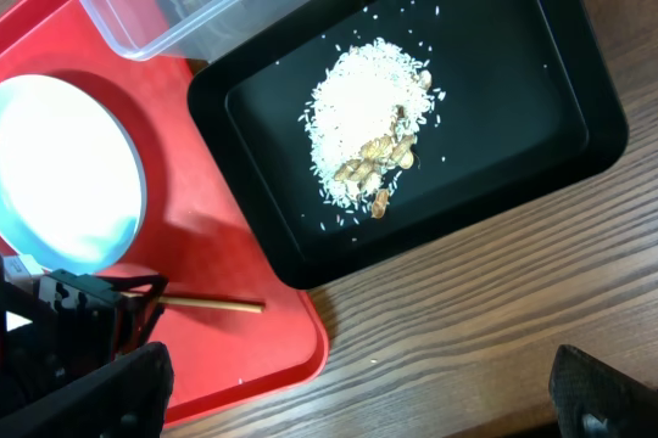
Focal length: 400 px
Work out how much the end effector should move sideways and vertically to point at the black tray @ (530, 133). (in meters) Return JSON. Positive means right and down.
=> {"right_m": 0.124, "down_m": -0.008}
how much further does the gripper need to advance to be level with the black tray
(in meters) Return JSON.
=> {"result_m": 0.220}
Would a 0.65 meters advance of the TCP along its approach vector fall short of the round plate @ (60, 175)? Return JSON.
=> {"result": false}
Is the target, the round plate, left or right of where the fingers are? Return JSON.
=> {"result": "left"}
